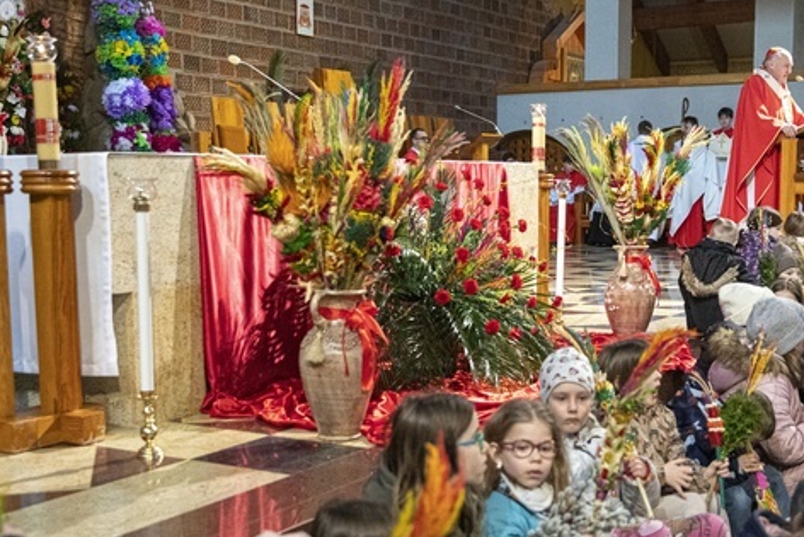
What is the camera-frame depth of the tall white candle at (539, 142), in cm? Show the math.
Edges: (539, 102), (539, 172)
True size across the line of sight ~ 34.7 cm
Size in pixels = 172 - 102 = 70 px
Focal length ~ 1110 px
Depth = focal length * true size / size in pixels = 1110 * 34.7 / 70 = 550.2 cm
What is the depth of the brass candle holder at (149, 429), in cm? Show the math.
Edges: (143, 391), (152, 469)
True size across the line of sight ~ 23.2 cm
Size in pixels = sqrt((152 - 143)**2 + (469 - 391)**2) = 79 px
Depth = focal length * true size / size in pixels = 1110 * 23.2 / 79 = 326.0 cm
